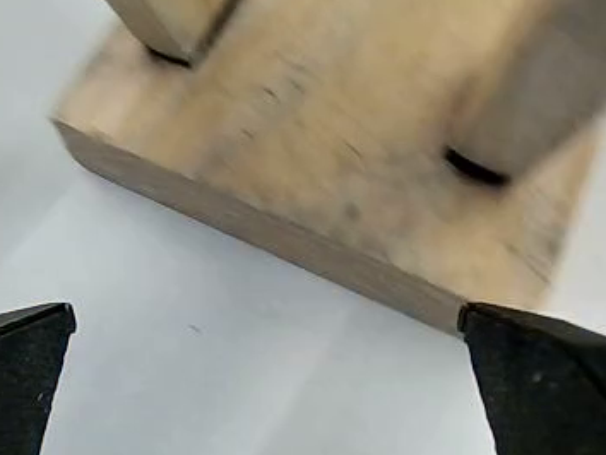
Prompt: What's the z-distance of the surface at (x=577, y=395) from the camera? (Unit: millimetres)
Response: 65 mm

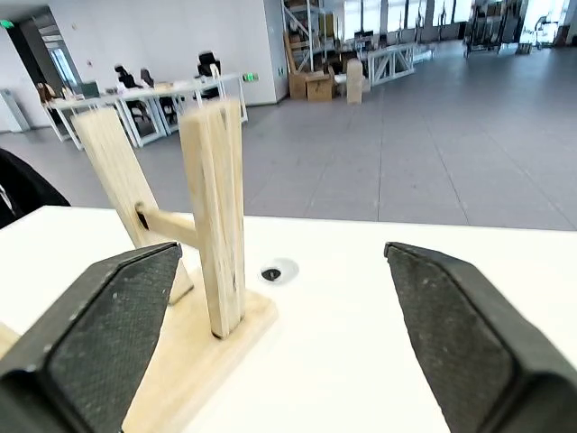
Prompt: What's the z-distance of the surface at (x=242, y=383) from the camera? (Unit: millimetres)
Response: 261 mm

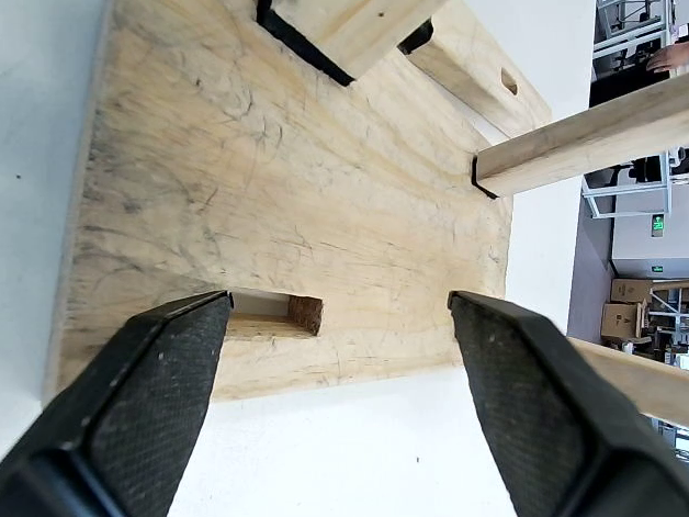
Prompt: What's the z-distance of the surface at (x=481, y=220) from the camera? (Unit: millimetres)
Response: 198 mm

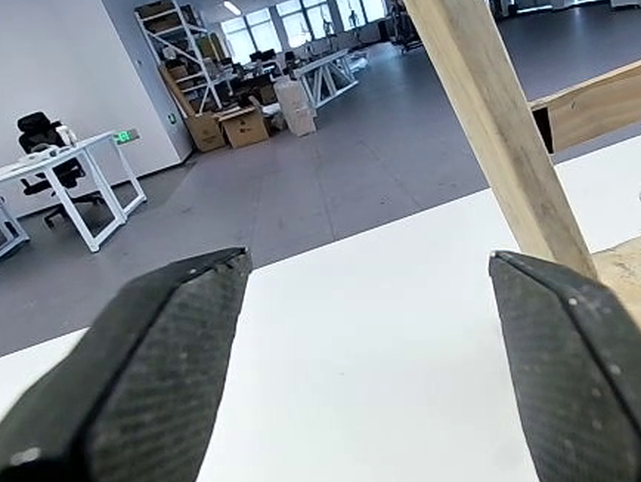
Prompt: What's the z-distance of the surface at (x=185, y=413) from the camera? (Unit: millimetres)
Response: 74 mm

